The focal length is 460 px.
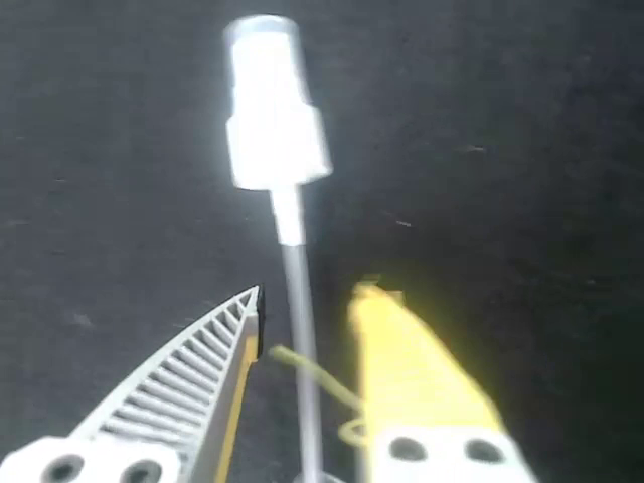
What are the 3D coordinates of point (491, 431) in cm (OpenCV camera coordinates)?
(3.2, 3.4, 8.1)

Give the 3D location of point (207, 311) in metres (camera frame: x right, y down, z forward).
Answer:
(-0.032, 0.023, 0.142)

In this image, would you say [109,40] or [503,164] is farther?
[109,40]

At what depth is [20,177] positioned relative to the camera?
16.1 cm

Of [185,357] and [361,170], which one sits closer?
[185,357]

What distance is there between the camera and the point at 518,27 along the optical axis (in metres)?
0.110

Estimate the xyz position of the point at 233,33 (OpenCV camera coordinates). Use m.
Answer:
(-0.022, -0.058, 0.132)

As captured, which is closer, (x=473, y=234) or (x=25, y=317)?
(x=473, y=234)

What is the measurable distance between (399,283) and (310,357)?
0.034m

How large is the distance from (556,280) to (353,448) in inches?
2.81

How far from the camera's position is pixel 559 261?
0.370ft

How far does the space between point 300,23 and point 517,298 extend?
0.305 feet

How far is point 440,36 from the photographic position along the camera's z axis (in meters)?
0.115

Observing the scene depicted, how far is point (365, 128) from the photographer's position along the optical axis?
0.123m

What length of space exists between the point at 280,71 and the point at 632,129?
87mm

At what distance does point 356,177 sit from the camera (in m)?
0.125

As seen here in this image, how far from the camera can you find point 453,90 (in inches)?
4.52

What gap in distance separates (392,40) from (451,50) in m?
0.015

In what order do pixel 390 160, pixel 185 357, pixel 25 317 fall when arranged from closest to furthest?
pixel 185 357, pixel 390 160, pixel 25 317

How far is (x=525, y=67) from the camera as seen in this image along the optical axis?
0.111m

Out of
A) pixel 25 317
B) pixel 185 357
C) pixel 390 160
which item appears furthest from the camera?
pixel 25 317

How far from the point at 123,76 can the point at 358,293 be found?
0.097 meters

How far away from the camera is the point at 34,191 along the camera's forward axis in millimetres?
160
